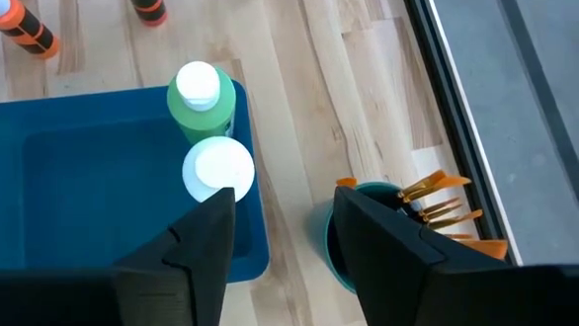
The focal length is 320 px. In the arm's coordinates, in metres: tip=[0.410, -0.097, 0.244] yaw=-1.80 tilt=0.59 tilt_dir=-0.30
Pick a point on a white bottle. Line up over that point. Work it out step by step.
White bottle: pixel (217, 167)
Spot straight below the gripper: (263, 215)
Gap right in the picture ≈ -0.034 m
Gap up in the picture ≈ 0.026 m
Picture right, in the arm's axes = (cos(yaw), sin(yaw)) = (cos(-1.80), sin(-1.80)) = (-0.227, -0.974)
Picture up, in the arm's axes = (-sin(yaw), cos(yaw)) = (0.974, -0.227)
Move = gap right × picture right + gap up × picture up = -0.034 × (-0.227, -0.974) + 0.026 × (0.974, -0.227) = (0.033, 0.027) m
Goal = tip + move = (0.410, -0.097) + (0.033, 0.027) = (0.443, -0.070) m
Length of the move = √(0.033² + 0.027²) = 0.043 m
Lined up before moving (within 0.02 m)? 0.043 ≥ 0.02, so no
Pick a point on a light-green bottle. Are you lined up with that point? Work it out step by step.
Light-green bottle: pixel (202, 93)
Spot straight below the gripper: (263, 215)
Gap right in the picture ≈ -0.045 m
Gap up in the picture ≈ 0.073 m
Picture right, in the arm's axes = (cos(yaw), sin(yaw)) = (cos(-1.80), sin(-1.80)) = (-0.227, -0.974)
Picture up, in the arm's axes = (-sin(yaw), cos(yaw)) = (0.974, -0.227)
Move = gap right × picture right + gap up × picture up = -0.045 × (-0.227, -0.974) + 0.073 × (0.974, -0.227) = (0.081, 0.027) m
Goal = tip + move = (0.410, -0.097) + (0.081, 0.027) = (0.491, -0.070) m
Length of the move = √(0.081² + 0.027²) = 0.085 m
Lined up (within 0.02 m)? 0.085 ≥ 0.02, so no
